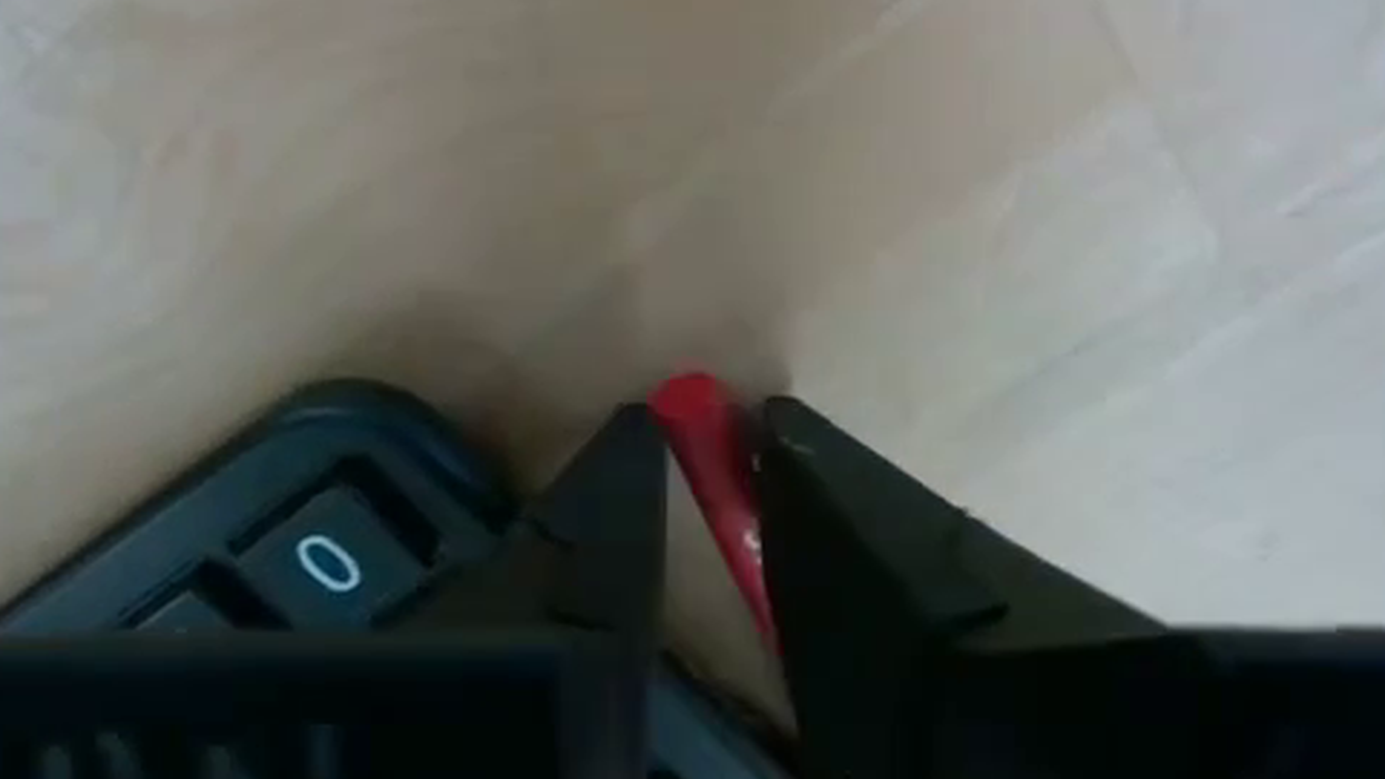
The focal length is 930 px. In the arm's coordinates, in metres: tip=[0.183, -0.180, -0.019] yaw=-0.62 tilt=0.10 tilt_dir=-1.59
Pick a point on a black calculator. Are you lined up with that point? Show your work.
Black calculator: at (303, 564)
Spot straight below the gripper: (695, 447)
Offset right in the image ~ -0.042 m
Offset up in the image ~ -0.001 m
Image right, in the arm's axes = (cos(yaw), sin(yaw)) = (cos(-0.62), sin(-0.62)) = (0.814, -0.581)
Image up, in the arm's axes = (-sin(yaw), cos(yaw)) = (0.581, 0.814)
Move = offset right * image right + offset up * image up = -0.042 * (0.814, -0.581) + (-0.001) * (0.581, 0.814) = (-0.035, 0.024) m
New position = tip + move = (0.183, -0.180) + (-0.035, 0.024) = (0.148, -0.156) m
Distance to move = sqrt((-0.035)**2 + 0.024**2) = 0.042 m
Lined up (within 0.02 m)? 0.042 >= 0.02, so no
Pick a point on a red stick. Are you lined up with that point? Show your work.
Red stick: at (693, 426)
Spot straight below the gripper: (695, 447)
Offset right in the image ~ -0.003 m
Offset up in the image ~ 0.010 m
Image right, in the arm's axes = (cos(yaw), sin(yaw)) = (cos(-0.62), sin(-0.62)) = (0.814, -0.581)
Image up, in the arm's axes = (-sin(yaw), cos(yaw)) = (0.581, 0.814)
Move = offset right * image right + offset up * image up = -0.003 * (0.814, -0.581) + 0.010 * (0.581, 0.814) = (0.003, 0.010) m
New position = tip + move = (0.183, -0.180) + (0.003, 0.010) = (0.186, -0.170) m
Distance to move = sqrt(0.003**2 + 0.010**2) = 0.010 m
Lined up (within 0.02 m)? 0.010 < 0.02, so yes
